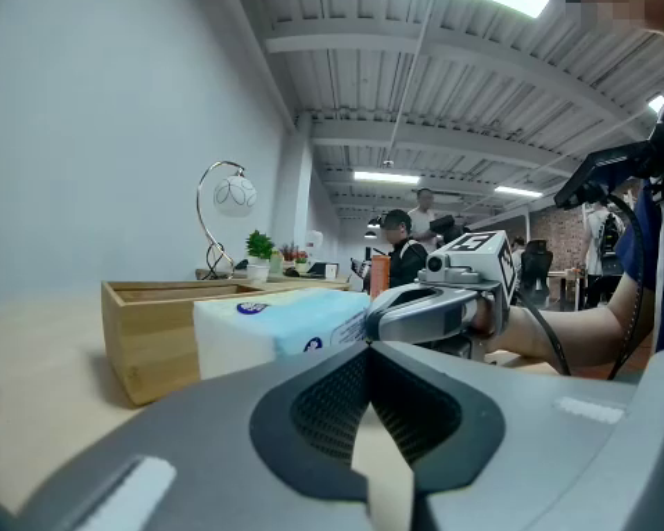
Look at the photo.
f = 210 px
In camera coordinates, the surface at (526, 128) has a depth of 86.5 in.
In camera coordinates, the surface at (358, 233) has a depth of 203.7 in.
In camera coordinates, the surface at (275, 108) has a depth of 92.7 in.
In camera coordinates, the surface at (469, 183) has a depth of 171.2 in.
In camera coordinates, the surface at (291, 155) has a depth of 114.8 in.
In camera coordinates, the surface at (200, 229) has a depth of 59.5 in.
